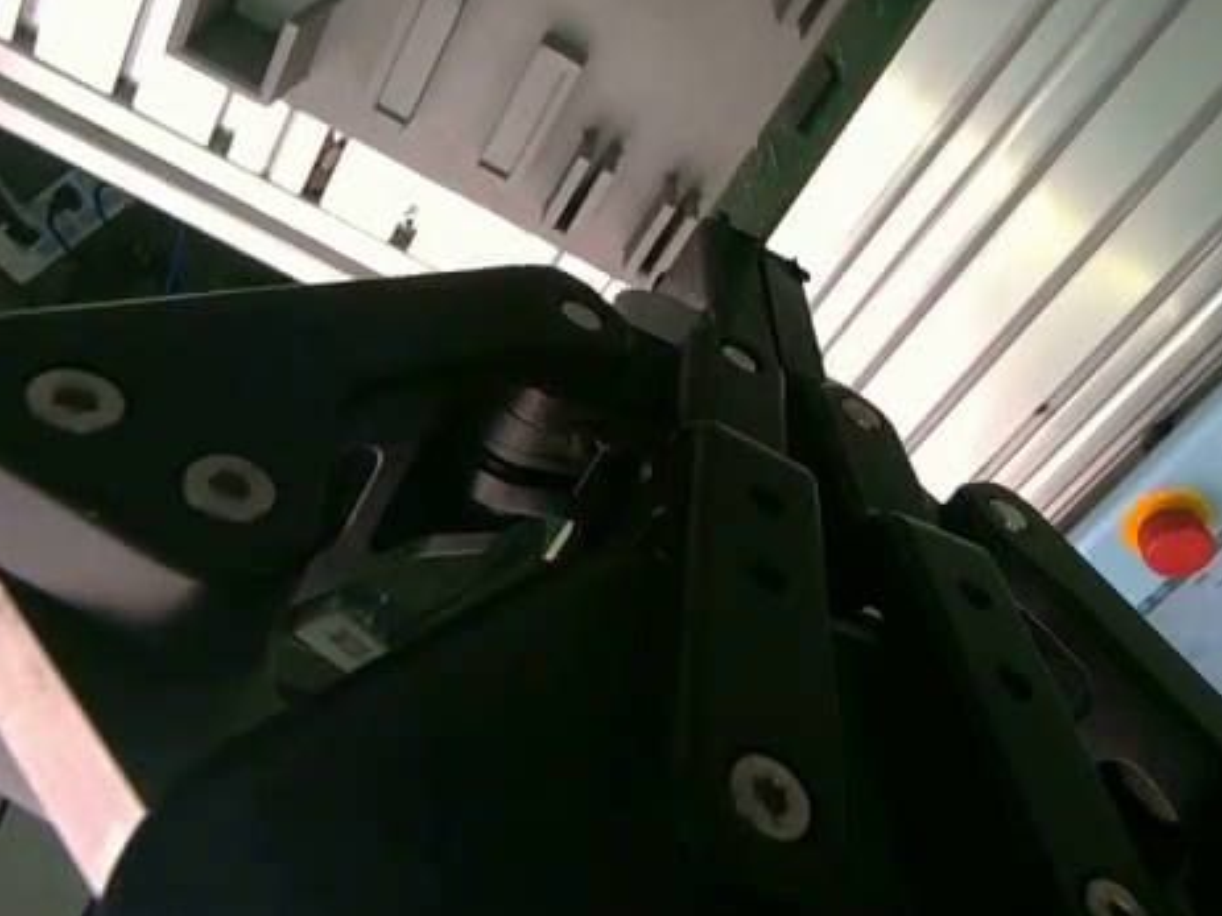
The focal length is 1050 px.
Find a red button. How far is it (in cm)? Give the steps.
Pixel: (1175, 542)
Opposite edges: (1177, 508), (1177, 576)
Apparent span = 576 − 508 = 68 px
Real span ≈ 2.9 cm
Distance from the camera = focal length × real span ÷ apparent span = 1050 × 2.9 ÷ 68 = 44.8 cm
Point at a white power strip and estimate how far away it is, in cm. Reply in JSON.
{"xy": [25, 262], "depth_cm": 136.2}
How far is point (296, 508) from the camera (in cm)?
7.7
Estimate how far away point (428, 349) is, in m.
0.100
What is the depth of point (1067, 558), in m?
0.121
